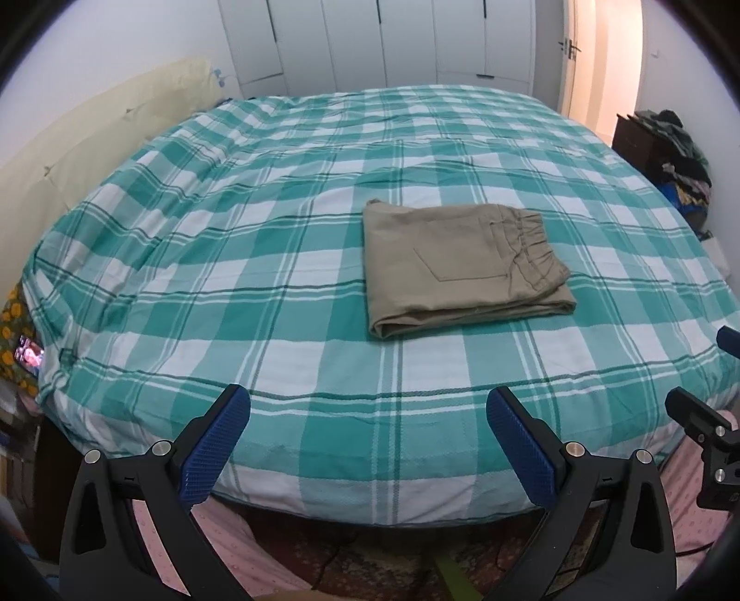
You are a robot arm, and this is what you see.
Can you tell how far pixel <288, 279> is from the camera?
Pixel <288, 279> lies at roughly 444 mm from the camera.

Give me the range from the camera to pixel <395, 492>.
The camera sees pixel <395, 492> at a depth of 238 mm.

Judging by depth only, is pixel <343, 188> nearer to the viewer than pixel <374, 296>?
no

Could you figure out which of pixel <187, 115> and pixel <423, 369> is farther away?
Looking at pixel <187, 115> and pixel <423, 369>, the one further back is pixel <187, 115>.

